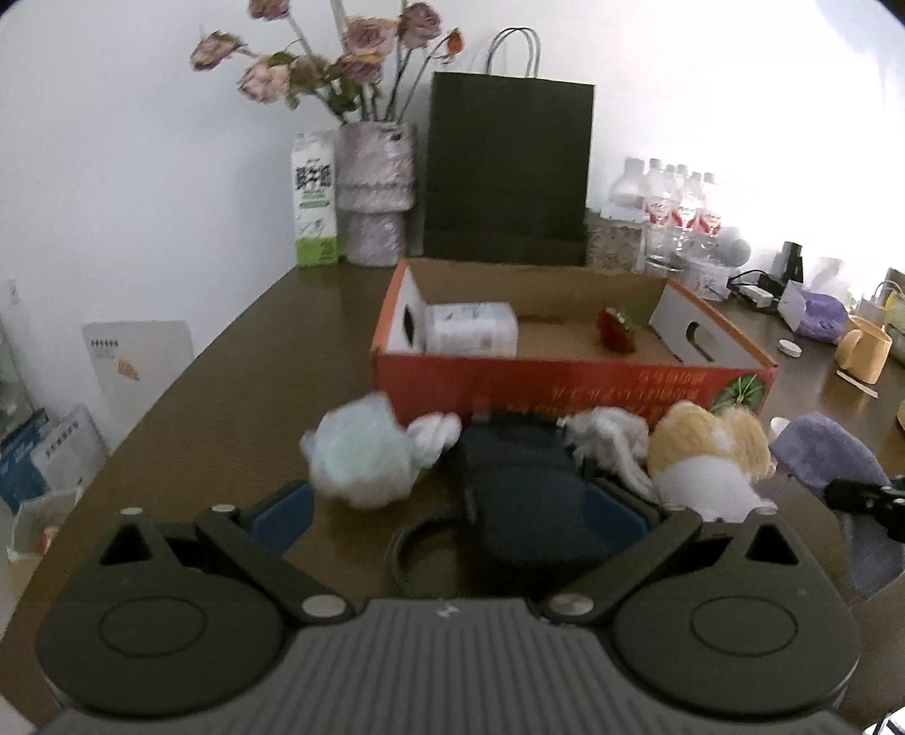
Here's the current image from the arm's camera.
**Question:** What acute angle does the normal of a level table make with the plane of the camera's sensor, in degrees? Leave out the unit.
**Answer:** 30

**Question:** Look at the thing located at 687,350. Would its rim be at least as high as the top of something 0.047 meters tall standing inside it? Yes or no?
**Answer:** yes

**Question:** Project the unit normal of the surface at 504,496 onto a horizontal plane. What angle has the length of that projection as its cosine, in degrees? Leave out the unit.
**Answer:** 81

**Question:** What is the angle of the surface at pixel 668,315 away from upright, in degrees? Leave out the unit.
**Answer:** 13

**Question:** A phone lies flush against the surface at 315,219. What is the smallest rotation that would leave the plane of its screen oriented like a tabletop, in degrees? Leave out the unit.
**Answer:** 89

